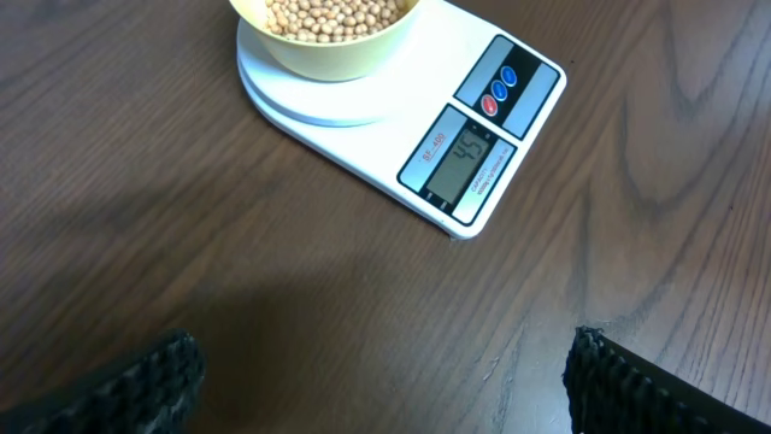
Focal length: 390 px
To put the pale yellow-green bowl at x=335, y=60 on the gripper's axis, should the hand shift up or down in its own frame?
up
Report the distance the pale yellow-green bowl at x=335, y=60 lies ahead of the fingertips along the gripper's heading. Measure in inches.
6.3 in
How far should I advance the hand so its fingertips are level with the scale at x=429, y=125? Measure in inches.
7.2 in
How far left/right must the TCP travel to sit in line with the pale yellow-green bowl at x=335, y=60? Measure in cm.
2.8 cm to the left
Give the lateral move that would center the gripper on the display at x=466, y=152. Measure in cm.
5.1 cm to the right
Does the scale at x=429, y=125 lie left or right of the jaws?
right
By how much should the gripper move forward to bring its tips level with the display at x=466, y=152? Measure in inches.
6.9 in
